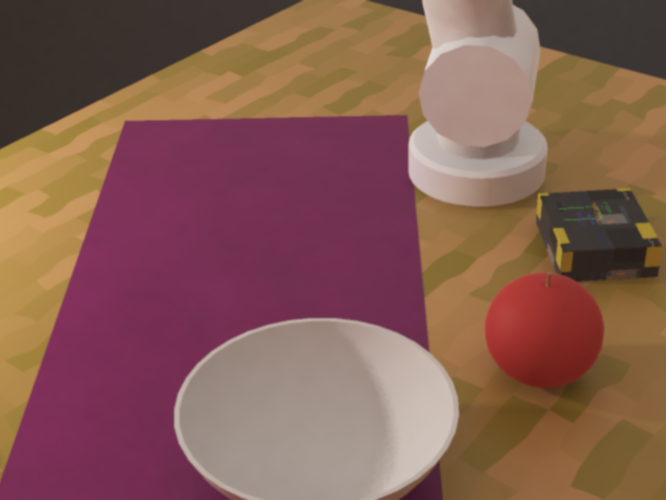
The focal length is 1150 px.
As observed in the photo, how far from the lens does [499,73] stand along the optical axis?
904 millimetres

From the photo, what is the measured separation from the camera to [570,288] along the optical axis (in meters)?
0.751

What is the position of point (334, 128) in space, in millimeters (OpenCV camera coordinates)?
(1, -115, 1093)

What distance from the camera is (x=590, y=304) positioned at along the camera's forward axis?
29.51 inches

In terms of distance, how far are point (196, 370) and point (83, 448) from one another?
0.306 ft

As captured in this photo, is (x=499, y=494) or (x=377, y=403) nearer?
(x=499, y=494)

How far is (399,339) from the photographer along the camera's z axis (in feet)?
2.434

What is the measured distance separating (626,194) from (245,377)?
36.3 cm

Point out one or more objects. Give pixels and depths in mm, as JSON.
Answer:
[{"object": "bowl", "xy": [316, 413], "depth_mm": 753}, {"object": "box", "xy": [598, 235], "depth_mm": 876}]

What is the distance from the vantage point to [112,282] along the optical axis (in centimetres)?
89.2

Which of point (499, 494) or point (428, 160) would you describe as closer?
point (499, 494)

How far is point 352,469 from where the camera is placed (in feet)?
2.333

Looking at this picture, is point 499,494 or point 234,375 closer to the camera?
point 499,494

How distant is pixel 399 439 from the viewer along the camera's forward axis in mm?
723

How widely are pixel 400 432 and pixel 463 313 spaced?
0.148 m

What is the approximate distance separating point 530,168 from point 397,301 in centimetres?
18.4

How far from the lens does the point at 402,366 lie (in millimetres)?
741

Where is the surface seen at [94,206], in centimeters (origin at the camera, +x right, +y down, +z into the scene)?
(-20.5, -3.7, 98.6)
